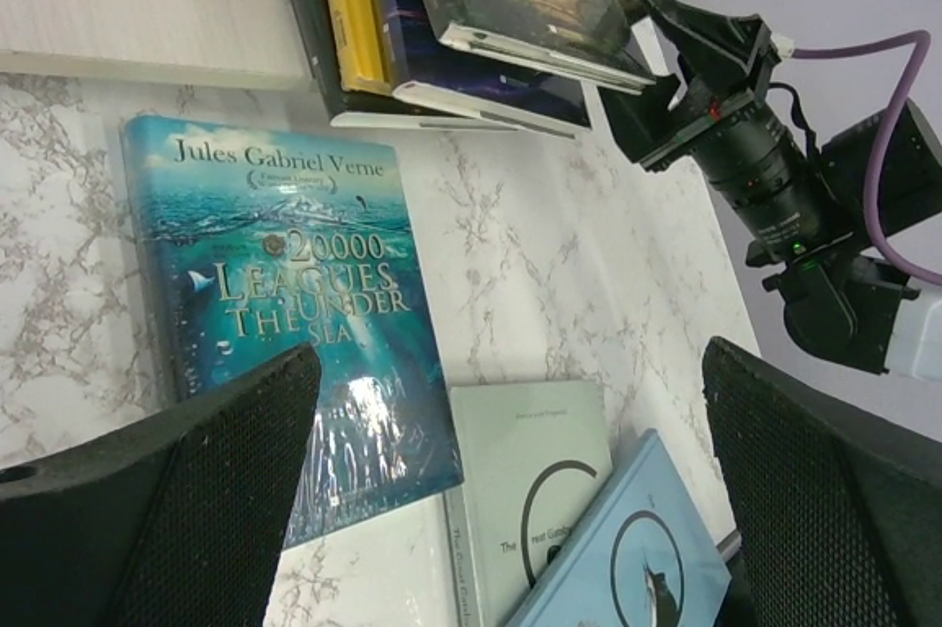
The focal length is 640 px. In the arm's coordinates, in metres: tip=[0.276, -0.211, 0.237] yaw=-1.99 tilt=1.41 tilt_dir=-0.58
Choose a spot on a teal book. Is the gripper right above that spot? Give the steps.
Teal book: pixel (275, 244)
Spot straight below the gripper: (180, 475)
Error right in the image ≈ 0.012 m
Error up in the image ≈ 0.115 m
Image right, in the arm's axes = (cos(yaw), sin(yaw)) = (cos(-1.99), sin(-1.99)) = (-0.407, -0.913)
Image up, in the arm's axes = (-sin(yaw), cos(yaw)) = (0.913, -0.407)
Move = error right · image right + error up · image up = 0.012 · (-0.407, -0.913) + 0.115 · (0.913, -0.407) = (0.100, -0.058) m
Goal = tip + move = (0.276, -0.211) + (0.100, -0.058) = (0.376, -0.269) m
Length of the move = √(0.100² + (-0.058)²) = 0.116 m
Lined up (within 0.02 m)? 0.116 ≥ 0.02, so no
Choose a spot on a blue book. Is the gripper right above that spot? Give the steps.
Blue book: pixel (634, 586)
Spot straight below the gripper: (180, 475)
Error right in the image ≈ 0.303 m
Error up in the image ≈ -0.046 m
Image right, in the arm's axes = (cos(yaw), sin(yaw)) = (cos(-1.99), sin(-1.99)) = (-0.407, -0.913)
Image up, in the arm's axes = (-sin(yaw), cos(yaw)) = (0.913, -0.407)
Move = error right · image right + error up · image up = 0.303 · (-0.407, -0.913) + (-0.046) · (0.913, -0.407) = (-0.165, -0.258) m
Goal = tip + move = (0.276, -0.211) + (-0.165, -0.258) = (0.111, -0.469) m
Length of the move = √((-0.165)² + (-0.258)²) = 0.306 m
Lined up (within 0.02 m)? 0.306 ≥ 0.02, so no
